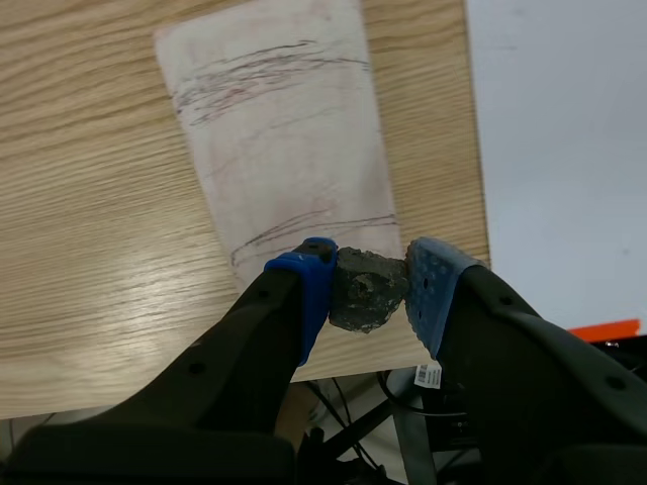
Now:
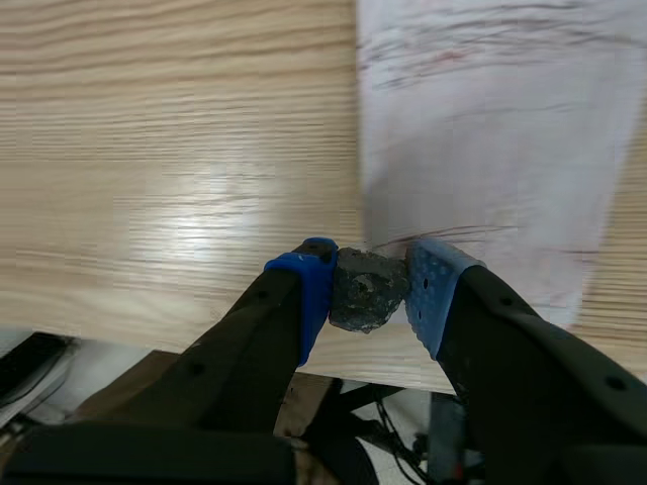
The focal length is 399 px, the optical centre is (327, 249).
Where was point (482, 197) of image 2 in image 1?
[298, 191]
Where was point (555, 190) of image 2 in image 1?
[346, 173]
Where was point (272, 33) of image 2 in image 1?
[110, 100]
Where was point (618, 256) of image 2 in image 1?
[422, 216]
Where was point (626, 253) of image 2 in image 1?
[427, 212]
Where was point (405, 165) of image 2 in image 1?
[233, 179]
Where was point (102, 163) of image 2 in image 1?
out of view
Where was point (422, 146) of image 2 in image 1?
[240, 161]
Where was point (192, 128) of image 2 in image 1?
[65, 188]
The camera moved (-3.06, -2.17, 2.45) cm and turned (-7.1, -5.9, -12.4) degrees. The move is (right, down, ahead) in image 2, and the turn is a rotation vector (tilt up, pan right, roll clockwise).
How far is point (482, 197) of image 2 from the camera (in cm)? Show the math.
In image 1: (298, 191)
Lens distortion: small
Corrected for the turn = (298, 191) rotated by (7.1, 5.9, 12.4) degrees = (358, 139)
Disparity in x = 358 - 482 = -124 px
Pixels from centre = 358 - 327 = 31 px
Depth = (focal length * move right - pixels from centre * move ahead) / disparity = (399 * (-3.06) - 31 * 2.45) / (-124) = (-1220.94 - 75.95) / (-124) = -1296.89 / (-124) = 10.5 cm
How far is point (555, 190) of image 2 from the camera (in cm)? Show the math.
In image 1: (346, 173)
Lens distortion: small
Corrected for the turn = (346, 173) rotated by (7.1, 5.9, 12.4) degrees = (411, 130)
Disparity in x = 411 - 555 = -144 px
Pixels from centre = 411 - 327 = 84 px
Depth = (focal length * move right - pixels from centre * move ahead) / disparity = (399 * (-3.06) - 84 * 2.45) / (-144) = (-1220.94 - 205.8) / (-144) = -1426.74 / (-144) = 9.9 cm
